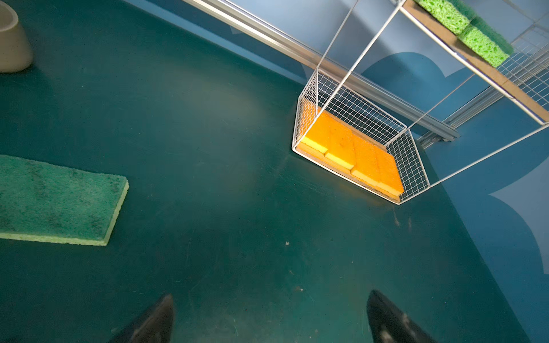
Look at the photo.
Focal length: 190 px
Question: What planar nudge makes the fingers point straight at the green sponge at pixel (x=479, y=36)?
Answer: Right by 23.6 centimeters / up by 12.7 centimeters

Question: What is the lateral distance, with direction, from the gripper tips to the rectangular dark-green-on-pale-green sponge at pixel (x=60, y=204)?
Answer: Left by 20.4 centimeters

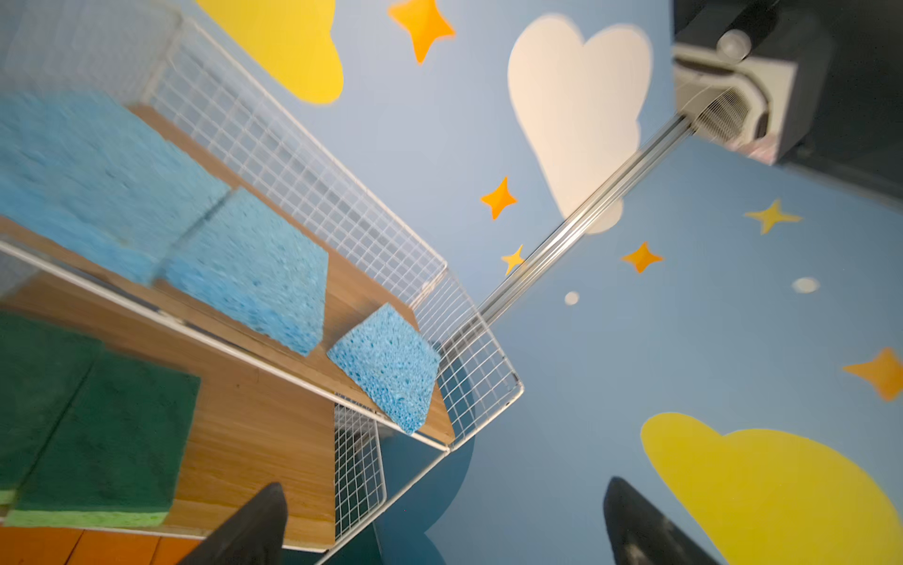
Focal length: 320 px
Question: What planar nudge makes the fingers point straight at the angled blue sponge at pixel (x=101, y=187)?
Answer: Left by 14.7 centimeters / up by 6.7 centimeters

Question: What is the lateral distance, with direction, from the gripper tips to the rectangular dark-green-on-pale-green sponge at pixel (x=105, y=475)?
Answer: Left by 21.6 centimeters

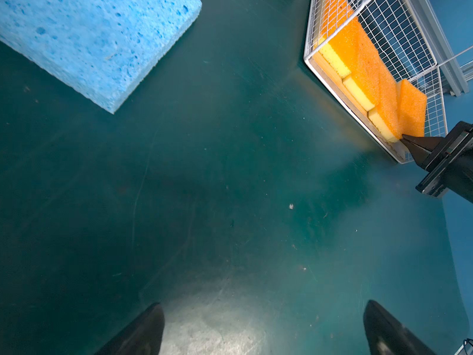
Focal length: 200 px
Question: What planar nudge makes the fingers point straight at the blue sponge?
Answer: Left by 10.0 centimeters / up by 10.6 centimeters

